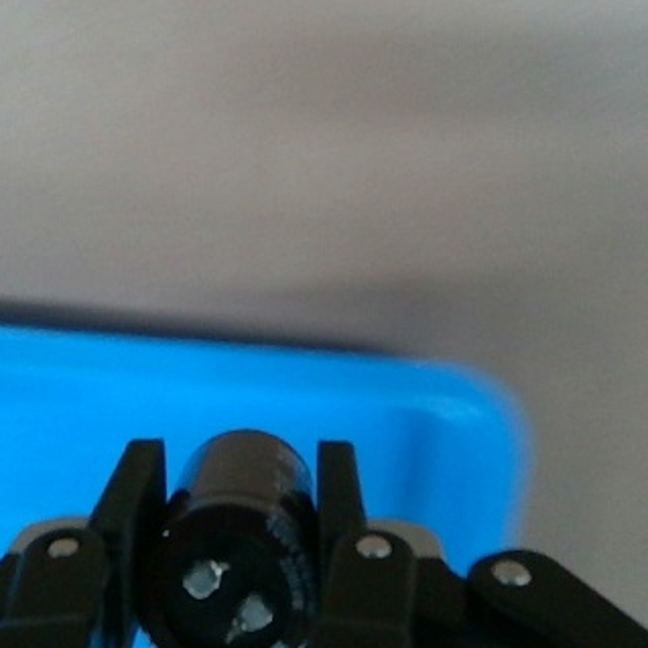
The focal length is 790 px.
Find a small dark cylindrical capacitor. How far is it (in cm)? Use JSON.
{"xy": [228, 604], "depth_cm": 12.4}
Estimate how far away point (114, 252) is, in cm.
27.5
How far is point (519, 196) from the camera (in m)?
0.281
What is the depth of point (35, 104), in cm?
26.4
